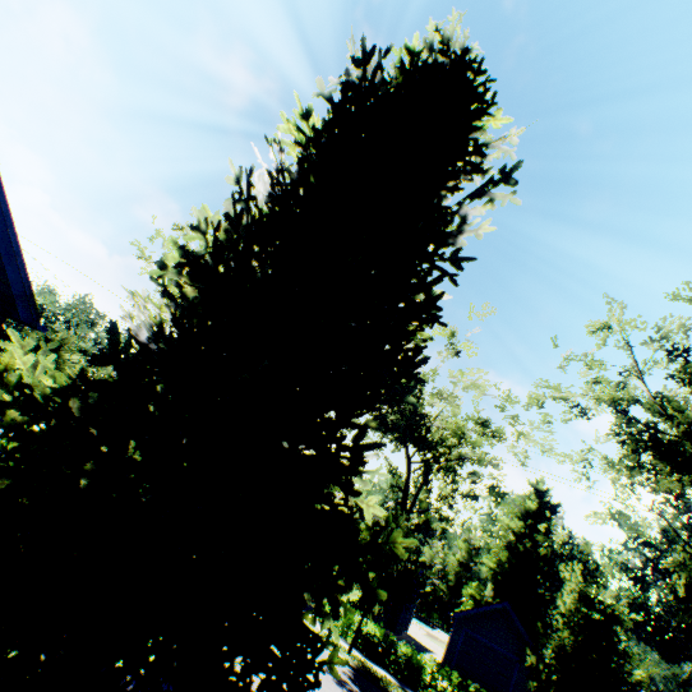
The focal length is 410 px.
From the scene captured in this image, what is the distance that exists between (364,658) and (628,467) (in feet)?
60.1

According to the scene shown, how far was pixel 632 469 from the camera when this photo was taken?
22.2 meters

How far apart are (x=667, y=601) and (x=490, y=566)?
30470 mm

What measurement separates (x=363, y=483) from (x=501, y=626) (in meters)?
26.2

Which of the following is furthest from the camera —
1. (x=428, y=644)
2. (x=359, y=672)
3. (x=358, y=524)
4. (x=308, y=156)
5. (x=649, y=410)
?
(x=428, y=644)

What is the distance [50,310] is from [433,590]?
70374 millimetres

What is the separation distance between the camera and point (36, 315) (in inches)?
317

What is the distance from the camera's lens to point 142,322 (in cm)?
625

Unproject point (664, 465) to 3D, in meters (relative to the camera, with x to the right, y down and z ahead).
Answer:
(15.17, 5.74, 20.00)

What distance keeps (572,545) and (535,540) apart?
830 inches

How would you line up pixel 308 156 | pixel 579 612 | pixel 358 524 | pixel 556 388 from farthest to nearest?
pixel 556 388 → pixel 579 612 → pixel 308 156 → pixel 358 524

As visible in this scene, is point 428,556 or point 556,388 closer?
point 556,388

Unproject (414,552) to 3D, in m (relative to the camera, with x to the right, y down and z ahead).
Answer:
(3.28, 10.02, 19.56)

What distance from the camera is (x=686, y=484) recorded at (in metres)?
24.0

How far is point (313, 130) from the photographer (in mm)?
7122

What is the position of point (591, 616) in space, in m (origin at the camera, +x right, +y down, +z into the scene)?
(8.60, 9.50, 14.35)

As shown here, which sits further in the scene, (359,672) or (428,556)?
(428,556)

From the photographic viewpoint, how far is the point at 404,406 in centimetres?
2209

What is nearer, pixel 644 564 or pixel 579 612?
pixel 579 612

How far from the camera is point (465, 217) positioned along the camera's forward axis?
8.40 meters

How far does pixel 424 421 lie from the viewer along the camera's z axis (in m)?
22.1

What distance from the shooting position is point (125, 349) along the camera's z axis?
12.8 feet

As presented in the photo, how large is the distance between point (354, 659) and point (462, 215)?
18.0 m
